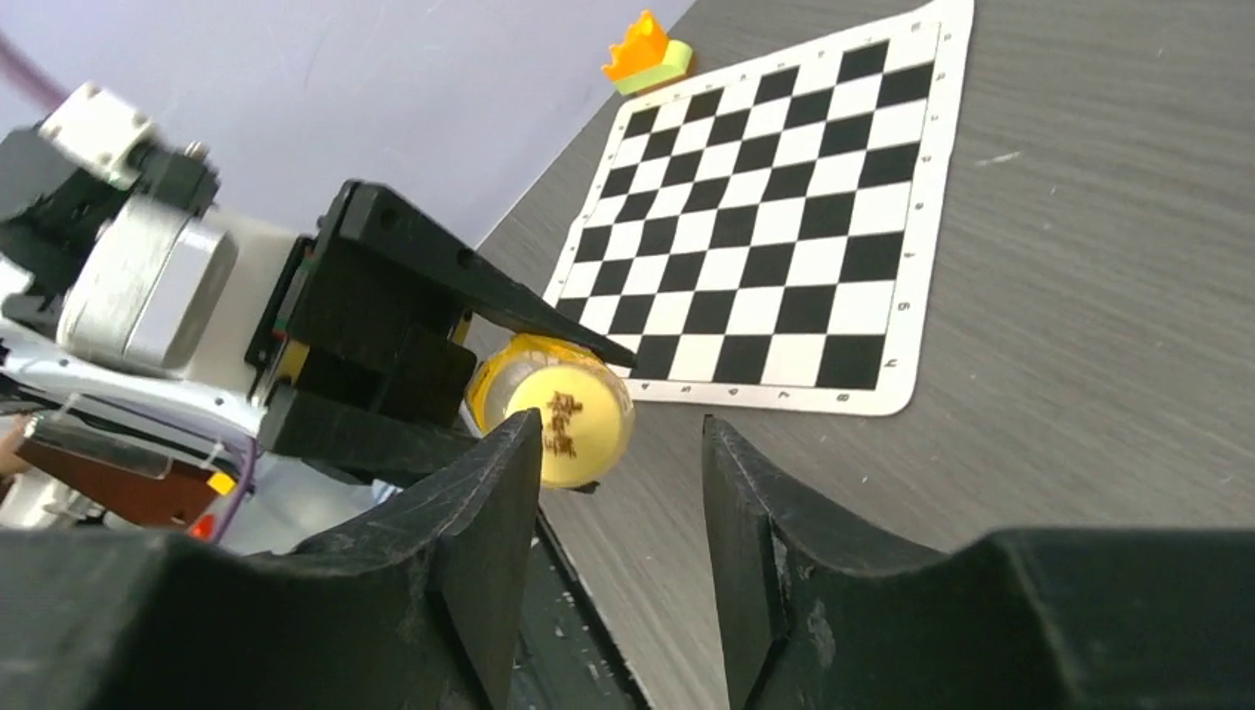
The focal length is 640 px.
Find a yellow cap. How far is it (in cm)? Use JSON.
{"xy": [586, 422], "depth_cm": 16.1}
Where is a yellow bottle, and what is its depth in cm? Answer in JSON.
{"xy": [542, 376], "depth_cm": 16.2}
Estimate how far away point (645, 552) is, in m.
0.403
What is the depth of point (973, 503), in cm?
30.7
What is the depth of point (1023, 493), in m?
0.297
